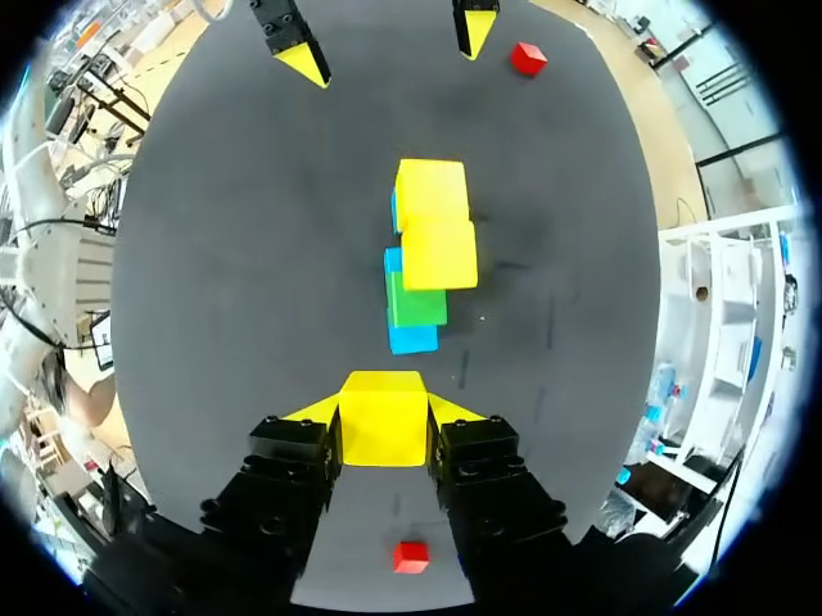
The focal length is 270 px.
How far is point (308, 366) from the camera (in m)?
0.199
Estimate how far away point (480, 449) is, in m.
0.061
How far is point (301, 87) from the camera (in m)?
0.192
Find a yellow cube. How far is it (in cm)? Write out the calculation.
Pixel: (438, 249)
Edges: (403, 257), (476, 254)
Apparent size = √((476 − 403)² + (257 − 254)²) = 73 px
Actual size ≈ 3.2 cm
Depth = focal length × actual size ÷ apparent size = 270 × 3.2 ÷ 73 = 11.8 cm
